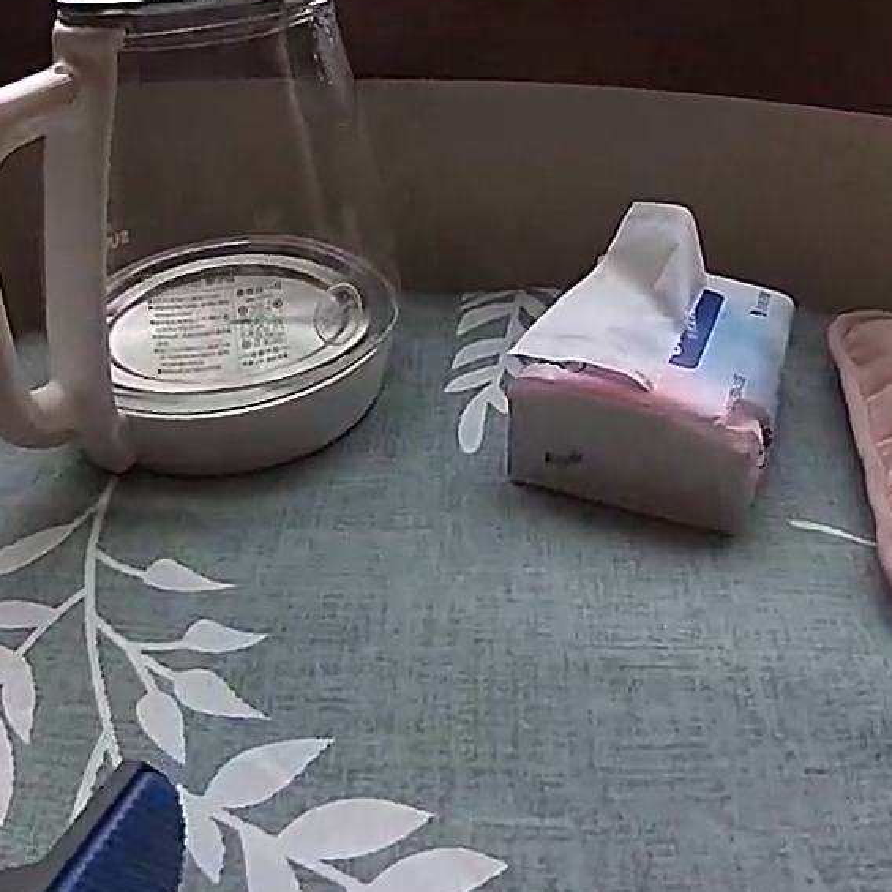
**Question:** If the gripper fingers can only open to 6.6 centimeters, is the tissue pack seen at (644, 404) narrow enough to fit between them? Write 1 for yes and 0 for no.
**Answer:** 0

**Question:** right or left: to end up in the horizontal centre of the frame, which way does the tissue pack seen at (644, 404) move?
**Answer:** left

